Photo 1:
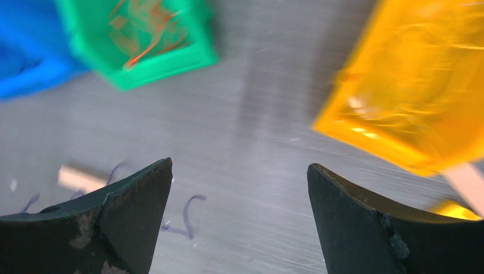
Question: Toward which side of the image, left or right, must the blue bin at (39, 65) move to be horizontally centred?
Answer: Right.

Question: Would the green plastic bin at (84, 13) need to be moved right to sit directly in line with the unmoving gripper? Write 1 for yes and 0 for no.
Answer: 1

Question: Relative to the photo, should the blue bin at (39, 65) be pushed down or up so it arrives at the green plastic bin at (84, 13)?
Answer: Up.

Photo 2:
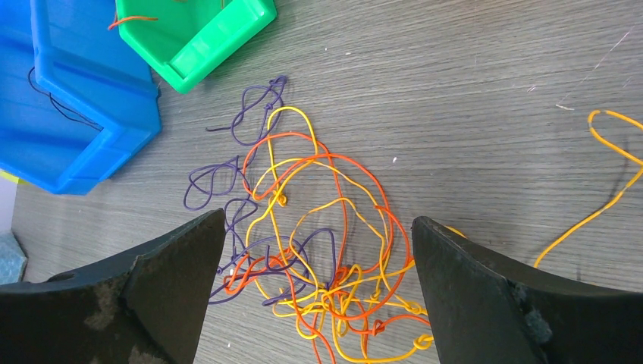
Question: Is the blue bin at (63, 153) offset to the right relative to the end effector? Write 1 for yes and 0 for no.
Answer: 0

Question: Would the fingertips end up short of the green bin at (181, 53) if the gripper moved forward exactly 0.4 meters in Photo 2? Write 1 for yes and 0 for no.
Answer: 0

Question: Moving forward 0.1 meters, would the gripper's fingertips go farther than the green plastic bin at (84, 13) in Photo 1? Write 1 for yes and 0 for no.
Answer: 0

